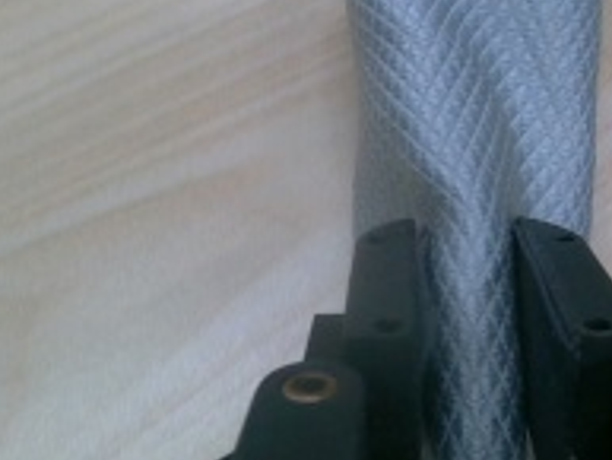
In camera coordinates, the grey woven cloth @ (x=474, y=46) has a depth of 108mm.
In camera coordinates, the spot at pixel (x=93, y=99) has a depth of 154mm.
In camera coordinates, the spot at pixel (x=109, y=42) has a depth of 159mm.
